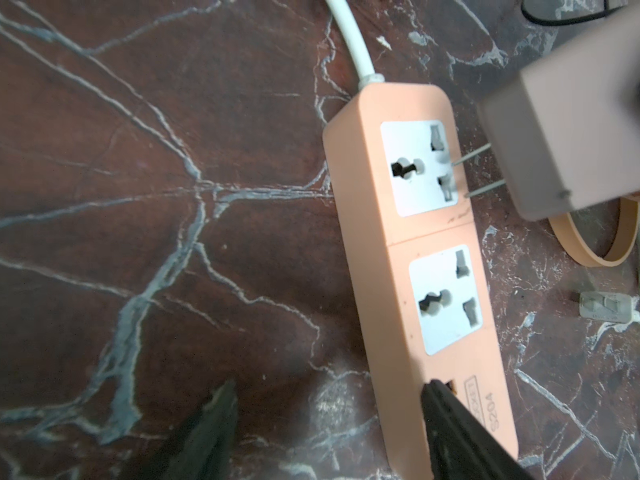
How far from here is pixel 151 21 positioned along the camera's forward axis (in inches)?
3.86

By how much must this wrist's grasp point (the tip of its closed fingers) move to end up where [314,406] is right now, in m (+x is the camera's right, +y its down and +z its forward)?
(-0.005, 0.015, 0.017)

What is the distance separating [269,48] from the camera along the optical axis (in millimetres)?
115

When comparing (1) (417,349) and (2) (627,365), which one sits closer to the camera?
(1) (417,349)

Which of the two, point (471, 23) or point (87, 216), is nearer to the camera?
point (87, 216)

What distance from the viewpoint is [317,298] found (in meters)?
0.12

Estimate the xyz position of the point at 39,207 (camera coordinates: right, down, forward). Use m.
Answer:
(-0.084, -0.009, 0.083)

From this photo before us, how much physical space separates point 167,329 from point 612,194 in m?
0.14

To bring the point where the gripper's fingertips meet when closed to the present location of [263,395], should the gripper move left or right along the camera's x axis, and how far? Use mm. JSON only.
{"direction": "left", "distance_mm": 24}

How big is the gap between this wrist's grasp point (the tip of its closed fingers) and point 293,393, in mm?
21

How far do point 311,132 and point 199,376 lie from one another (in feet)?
0.33

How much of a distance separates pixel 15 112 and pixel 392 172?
0.396ft

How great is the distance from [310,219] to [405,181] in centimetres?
4.2

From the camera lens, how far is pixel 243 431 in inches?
3.97

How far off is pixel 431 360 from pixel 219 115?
0.12m

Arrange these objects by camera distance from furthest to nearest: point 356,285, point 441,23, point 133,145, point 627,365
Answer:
point 627,365 > point 441,23 > point 356,285 > point 133,145

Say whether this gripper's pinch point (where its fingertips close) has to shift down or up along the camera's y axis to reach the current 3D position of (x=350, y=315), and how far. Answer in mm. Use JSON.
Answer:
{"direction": "up", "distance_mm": 18}

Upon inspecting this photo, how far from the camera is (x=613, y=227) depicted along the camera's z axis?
23.6cm

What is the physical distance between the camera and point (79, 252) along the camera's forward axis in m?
0.09

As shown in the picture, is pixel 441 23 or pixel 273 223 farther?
pixel 441 23

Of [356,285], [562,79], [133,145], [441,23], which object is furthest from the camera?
[441,23]

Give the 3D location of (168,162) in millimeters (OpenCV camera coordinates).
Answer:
(-54, -26, 97)

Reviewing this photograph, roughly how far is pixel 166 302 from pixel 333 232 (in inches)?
2.70

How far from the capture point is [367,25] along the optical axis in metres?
0.14

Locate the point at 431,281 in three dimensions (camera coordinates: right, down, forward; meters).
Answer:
(0.043, 0.015, 0.104)

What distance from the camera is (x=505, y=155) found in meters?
0.08

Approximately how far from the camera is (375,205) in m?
0.10
